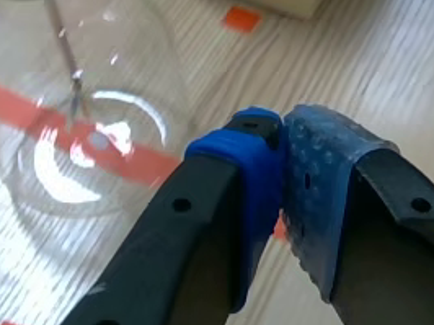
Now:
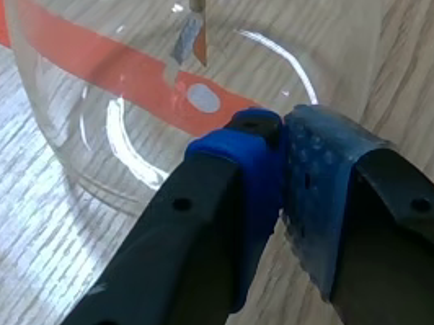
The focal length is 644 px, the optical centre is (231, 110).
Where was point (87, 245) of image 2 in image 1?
[23, 233]
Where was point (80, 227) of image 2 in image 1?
[19, 223]
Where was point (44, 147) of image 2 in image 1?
out of view
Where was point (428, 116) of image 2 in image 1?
hidden
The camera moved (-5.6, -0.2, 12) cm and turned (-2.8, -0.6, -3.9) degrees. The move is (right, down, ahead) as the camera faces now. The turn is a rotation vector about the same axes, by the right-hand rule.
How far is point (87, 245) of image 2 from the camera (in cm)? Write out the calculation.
Same point in image 1: (23, 233)
Lens distortion: small
Without the rotation = (23, 233) rotated by (2.8, 0.6, 3.9) degrees = (25, 186)
Disparity in x = 25 - 87 = -62 px
Pixels from centre = 25 - 231 = -206 px
Depth = (focal length * move right - pixels from centre * move ahead) / disparity = (644 * (-5.6) - (-206) * 12) / (-62) = (-3606.4 - (-2472)) / (-62) = -1134.4 / (-62) = 18.3 cm
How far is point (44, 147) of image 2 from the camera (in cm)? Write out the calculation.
Same point in image 1: out of view, so can't triangulate
Estimated depth ~ 19.6 cm
